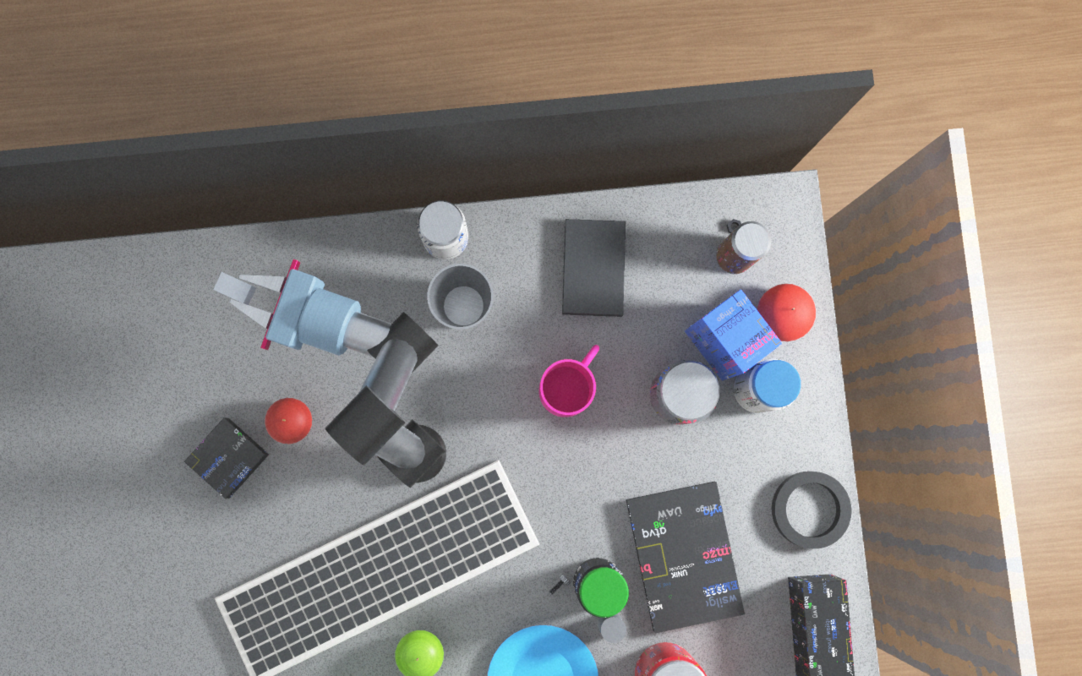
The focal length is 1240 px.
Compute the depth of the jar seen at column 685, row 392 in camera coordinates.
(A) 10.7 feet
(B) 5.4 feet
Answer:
B
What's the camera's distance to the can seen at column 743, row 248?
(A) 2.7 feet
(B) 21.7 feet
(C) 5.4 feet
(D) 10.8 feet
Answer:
C
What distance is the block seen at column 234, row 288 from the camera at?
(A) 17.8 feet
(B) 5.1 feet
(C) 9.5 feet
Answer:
B
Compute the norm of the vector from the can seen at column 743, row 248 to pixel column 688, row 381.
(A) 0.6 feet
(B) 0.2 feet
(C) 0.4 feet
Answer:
A
